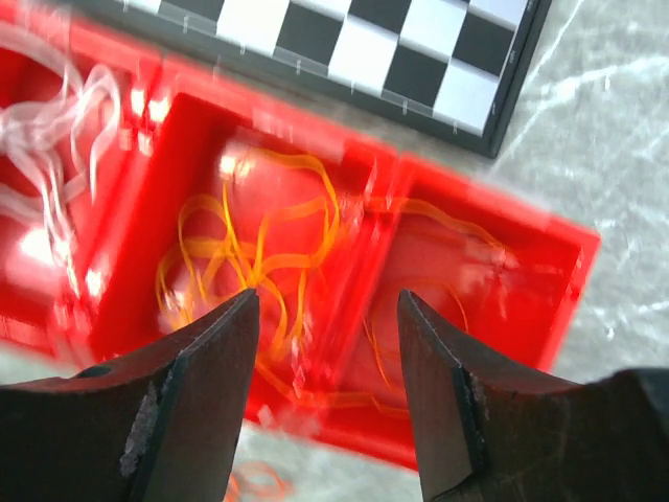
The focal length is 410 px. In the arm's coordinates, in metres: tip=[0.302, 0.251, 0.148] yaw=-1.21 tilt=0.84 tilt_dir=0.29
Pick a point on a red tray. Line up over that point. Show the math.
Red tray: pixel (186, 115)
Going straight down, the gripper lands at: (324, 280)
Gap right in the picture ≈ -0.070 m
Gap up in the picture ≈ 0.084 m
Picture right, in the arm's axes = (cos(yaw), sin(yaw)) = (cos(-1.21), sin(-1.21)) = (0.353, -0.936)
Picture up, in the arm's axes = (-sin(yaw), cos(yaw)) = (0.936, 0.353)
Move = gap right × picture right + gap up × picture up = -0.070 × (0.353, -0.936) + 0.084 × (0.936, 0.353) = (0.054, 0.095) m
Goal = tip + move = (0.302, 0.251) + (0.054, 0.095) = (0.356, 0.346) m
Distance to move = √(0.054² + 0.095²) = 0.109 m
Lined up to begin with (within 0.02 m)? 0.109 ≥ 0.02, so no
